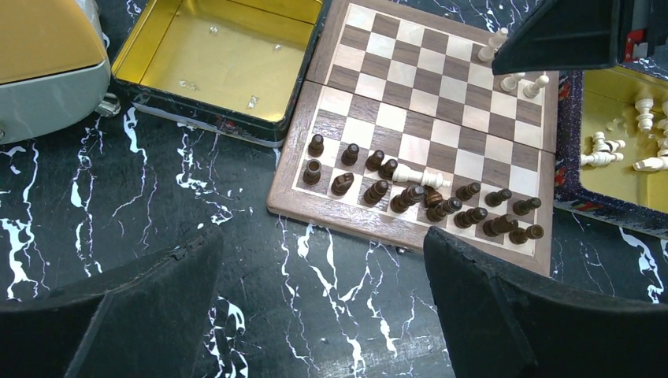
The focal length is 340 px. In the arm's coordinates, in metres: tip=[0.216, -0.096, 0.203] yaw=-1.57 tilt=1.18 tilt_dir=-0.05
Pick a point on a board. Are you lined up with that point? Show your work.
Board: pixel (428, 118)
Where the gripper would land if lowered vertically: (299, 269)
Error right in the picture: about 0.132 m
Error up in the picture: about 0.160 m
Picture right, in the arm's axes = (cos(yaw), sin(yaw)) = (cos(-1.57), sin(-1.57)) = (0.001, -1.000)
Picture up, in the arm's axes = (-sin(yaw), cos(yaw)) = (1.000, 0.001)
Move = error right * picture right + error up * picture up = 0.132 * (0.001, -1.000) + 0.160 * (1.000, 0.001) = (0.160, -0.132) m
New position = tip + move = (0.216, -0.096) + (0.160, -0.132) = (0.376, -0.228) m
Distance to move = sqrt(0.160^2 + (-0.132)^2) = 0.207 m
Lined up (within 0.02 m)? 0.207 >= 0.02, so no
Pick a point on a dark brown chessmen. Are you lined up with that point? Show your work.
Dark brown chessmen: pixel (522, 206)
Where the gripper would land if lowered vertically: (299, 269)
Error right in the picture: about 0.219 m
Error up in the picture: about 0.062 m
Picture right, in the arm's axes = (cos(yaw), sin(yaw)) = (cos(-1.57), sin(-1.57)) = (0.001, -1.000)
Picture up, in the arm's axes = (-sin(yaw), cos(yaw)) = (1.000, 0.001)
Move = error right * picture right + error up * picture up = 0.219 * (0.001, -1.000) + 0.062 * (1.000, 0.001) = (0.062, -0.219) m
New position = tip + move = (0.216, -0.096) + (0.062, -0.219) = (0.278, -0.315) m
Distance to move = sqrt(0.062^2 + (-0.219)^2) = 0.228 m
Lined up (within 0.02 m)? 0.228 >= 0.02, so no
